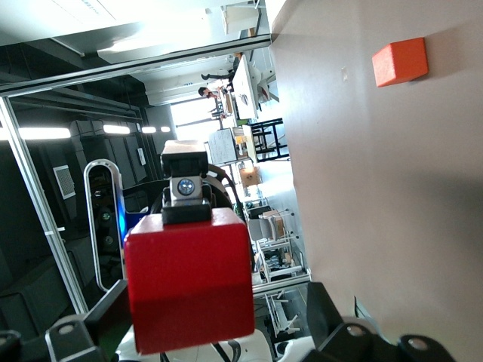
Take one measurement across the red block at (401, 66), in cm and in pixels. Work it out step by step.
Real size ≈ 5.3 cm
Edges: (396, 42), (404, 81)
Apparent size = √((404 − 396)² + (81 − 42)²) = 40 px
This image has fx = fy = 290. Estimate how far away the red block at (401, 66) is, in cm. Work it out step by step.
Distance from the camera = focal length × real size / apparent size = 290 × 5.3 / 40 = 38.4 cm
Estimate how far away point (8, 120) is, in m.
1.244
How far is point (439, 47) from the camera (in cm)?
36.5
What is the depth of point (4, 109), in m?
1.233
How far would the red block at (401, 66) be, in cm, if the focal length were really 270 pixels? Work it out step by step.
Distance from the camera = focal length × real size / apparent size = 270 × 5.3 / 40 = 35.8 cm
